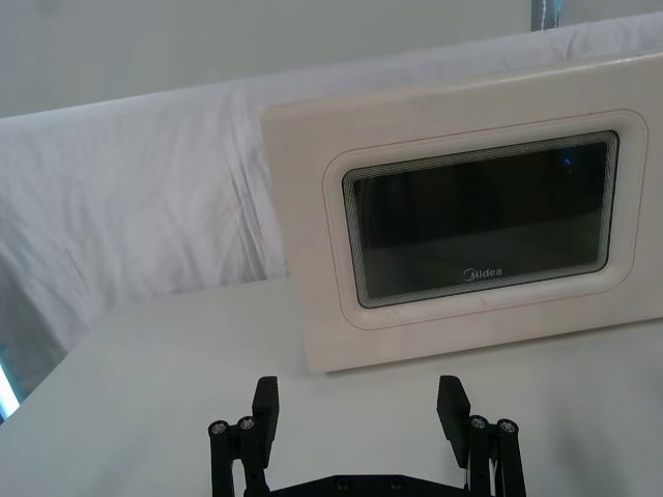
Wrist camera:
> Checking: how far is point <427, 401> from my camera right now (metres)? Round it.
0.35 m
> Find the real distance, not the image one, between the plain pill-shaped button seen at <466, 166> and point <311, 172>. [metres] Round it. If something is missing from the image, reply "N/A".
N/A
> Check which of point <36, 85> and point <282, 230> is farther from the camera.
point <36, 85>
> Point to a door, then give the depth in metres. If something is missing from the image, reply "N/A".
<476, 222>, 0.35 m
